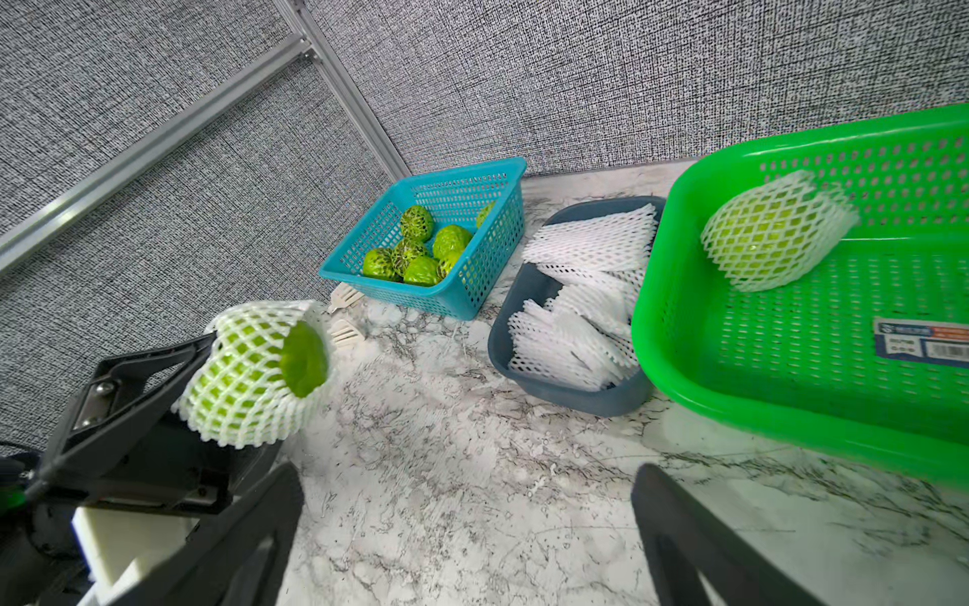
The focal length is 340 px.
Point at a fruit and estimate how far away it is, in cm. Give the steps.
Position in the image: (452, 238)
Edge pixels: (441, 259), (460, 226)
Apparent span = √((460 − 441)² + (259 − 226)²) = 38 px
Real span ≈ 6.1 cm
Depth = focal length × real span / apparent span = 340 × 6.1 / 38 = 54.6 cm
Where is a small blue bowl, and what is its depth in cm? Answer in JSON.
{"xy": [617, 400], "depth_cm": 28.6}
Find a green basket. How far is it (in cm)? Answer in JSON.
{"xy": [768, 360], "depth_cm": 28.9}
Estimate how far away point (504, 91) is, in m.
0.60
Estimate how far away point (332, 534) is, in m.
0.40
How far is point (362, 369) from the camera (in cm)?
57.5
